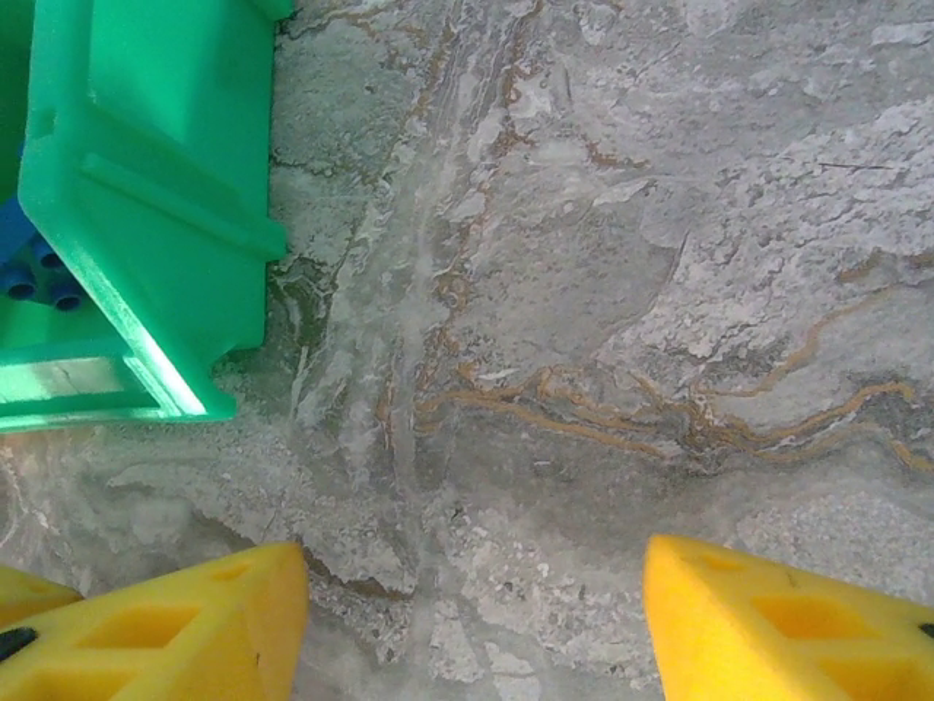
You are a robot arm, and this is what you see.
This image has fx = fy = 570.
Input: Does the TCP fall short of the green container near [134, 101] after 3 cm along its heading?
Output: yes
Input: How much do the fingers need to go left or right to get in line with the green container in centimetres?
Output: 8.2 cm left
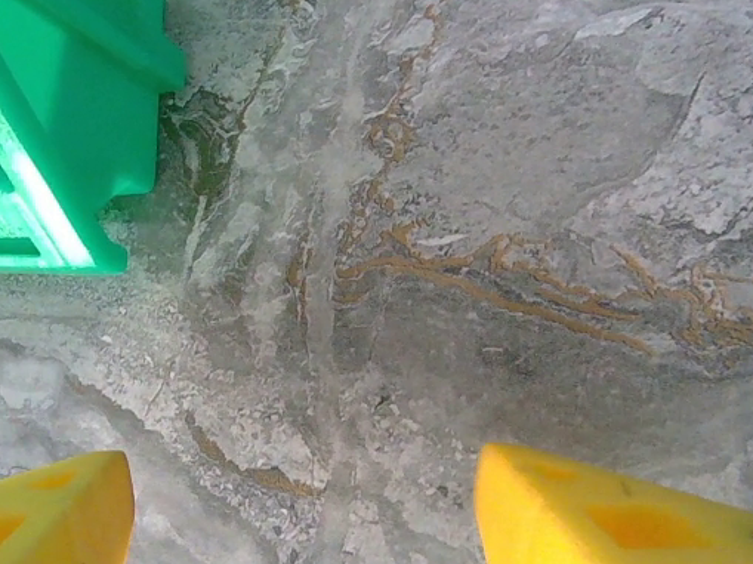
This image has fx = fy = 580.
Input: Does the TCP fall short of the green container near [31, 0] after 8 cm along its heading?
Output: no
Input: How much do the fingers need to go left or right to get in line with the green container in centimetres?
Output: 4.9 cm left
